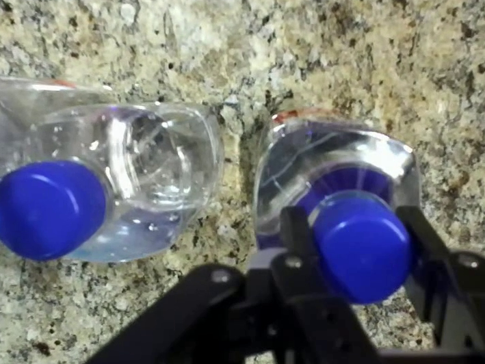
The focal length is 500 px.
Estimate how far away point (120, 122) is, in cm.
18.7
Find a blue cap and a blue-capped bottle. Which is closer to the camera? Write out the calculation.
Blue cap: pixel (50, 196), depth ≈ 14.9 cm
Blue-capped bottle: pixel (338, 170), depth ≈ 18.4 cm
Depths: 14.9 < 18.4
Closer to the camera: blue cap
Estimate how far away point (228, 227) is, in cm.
33.5
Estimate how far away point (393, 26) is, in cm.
30.3
